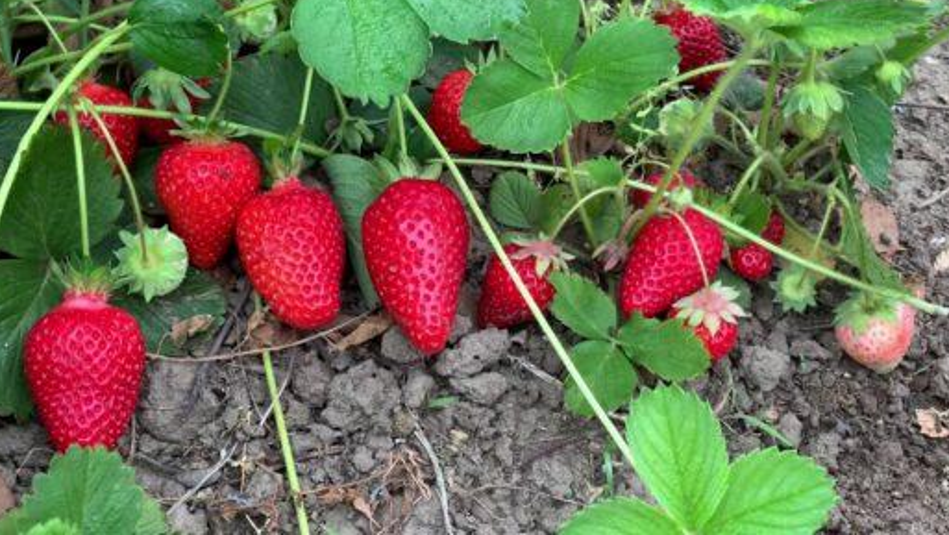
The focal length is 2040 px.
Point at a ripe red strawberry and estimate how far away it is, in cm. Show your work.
Pixel: (417, 258)
Endpoints: (409, 178), (428, 354)
Size in pixels = sqrt((428 - 409)**2 + (354 - 178)**2) = 177 px
True size ~ 5.0 cm
Distance = focal length * true size / size in pixels = 2040 * 5.0 / 177 = 57.6 cm
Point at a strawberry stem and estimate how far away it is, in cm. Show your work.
Pixel: (518, 280)
Endpoints: (404, 95), (629, 461)
Size in pixels = sqrt((629 - 404)**2 + (461 - 95)**2) = 430 px
True size ~ 12.4 cm
Distance = focal length * true size / size in pixels = 2040 * 12.4 / 430 = 58.8 cm
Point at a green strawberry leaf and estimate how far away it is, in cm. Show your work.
Pixel: (570, 97)
Endpoints: (468, 128), (674, 43)
Size in pixels = sqrt((674 - 468)**2 + (128 - 43)**2) = 223 px
True size ~ 6.2 cm
Distance = focal length * true size / size in pixels = 2040 * 6.2 / 223 = 56.7 cm
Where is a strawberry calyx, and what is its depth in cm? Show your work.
Pixel: (711, 308)
Endpoints: (676, 311), (740, 306)
Size in pixels = sqrt((740 - 676)**2 + (311 - 306)**2) = 64 px
True size ~ 1.9 cm
Distance = focal length * true size / size in pixels = 2040 * 1.9 / 64 = 60.6 cm
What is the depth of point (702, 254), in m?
0.598
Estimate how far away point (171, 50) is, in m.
0.560
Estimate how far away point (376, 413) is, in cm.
58.1
